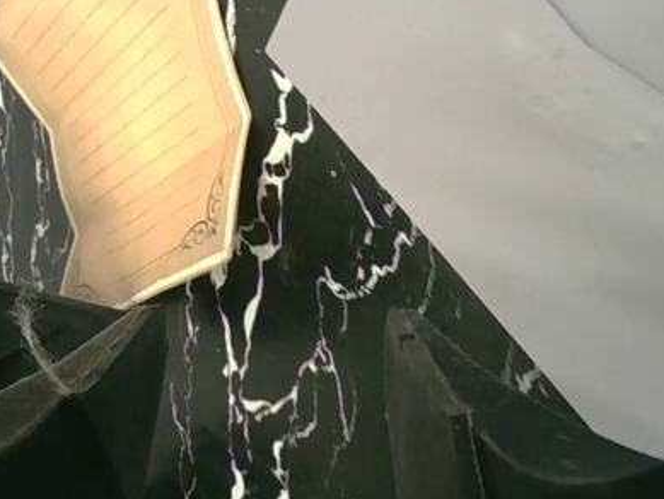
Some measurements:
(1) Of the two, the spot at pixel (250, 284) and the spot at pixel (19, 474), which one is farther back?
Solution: spot at pixel (250, 284)
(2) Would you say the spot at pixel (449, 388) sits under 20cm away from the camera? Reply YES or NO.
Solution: YES
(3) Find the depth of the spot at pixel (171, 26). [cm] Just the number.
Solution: 33.5
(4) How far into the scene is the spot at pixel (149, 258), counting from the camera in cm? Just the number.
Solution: 35.3
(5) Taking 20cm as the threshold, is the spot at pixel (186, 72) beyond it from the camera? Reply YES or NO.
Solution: YES
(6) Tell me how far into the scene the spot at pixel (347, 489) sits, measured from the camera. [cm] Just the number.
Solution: 30.3
